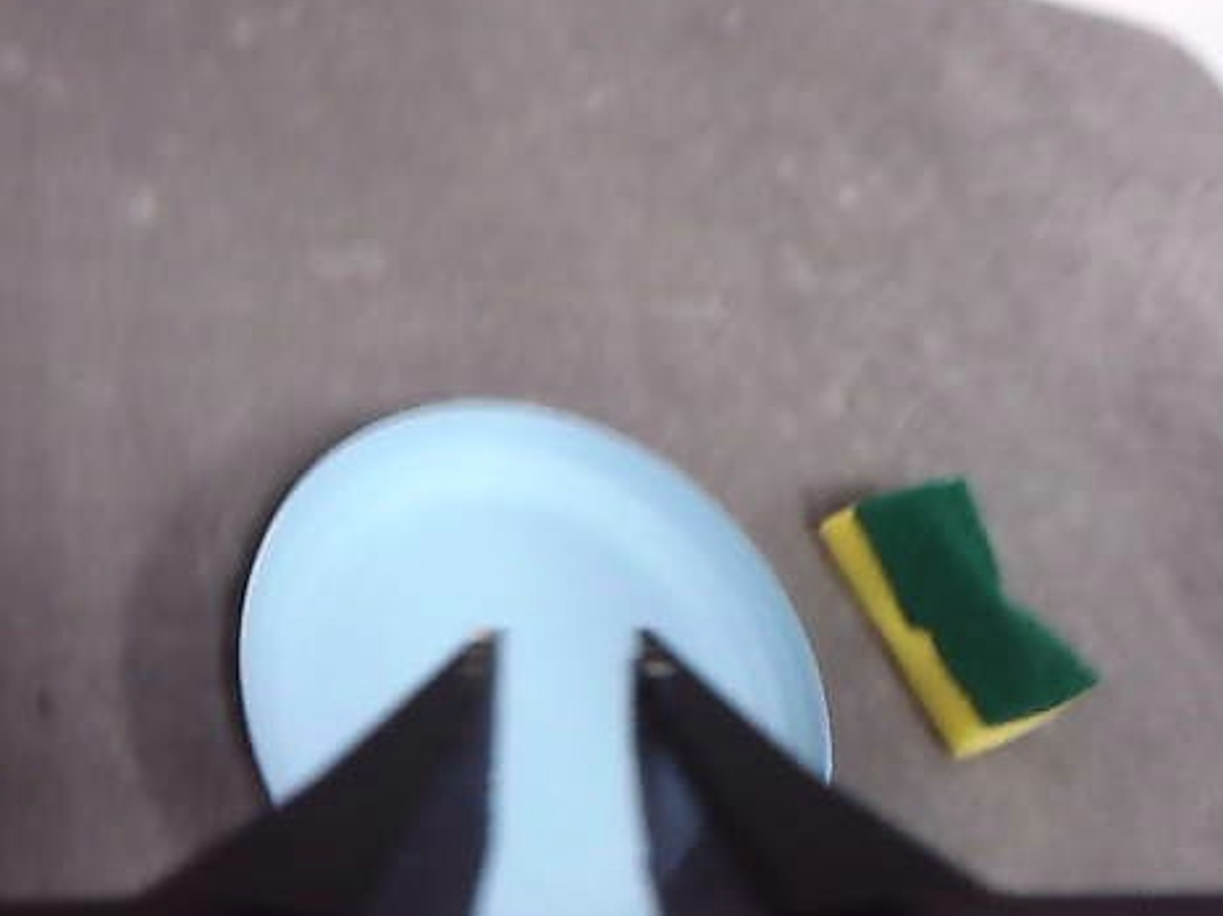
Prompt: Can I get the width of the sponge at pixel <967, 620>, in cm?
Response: Approximately 5.6 cm.

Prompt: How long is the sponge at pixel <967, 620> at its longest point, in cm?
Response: I'd guess 10.8 cm.

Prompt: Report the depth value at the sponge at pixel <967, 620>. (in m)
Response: I'd estimate 0.480 m.

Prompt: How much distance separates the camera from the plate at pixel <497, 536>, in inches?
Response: Roughly 16.8 in.

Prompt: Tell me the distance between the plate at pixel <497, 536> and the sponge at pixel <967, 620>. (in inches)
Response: Somewhere around 7.7 in.

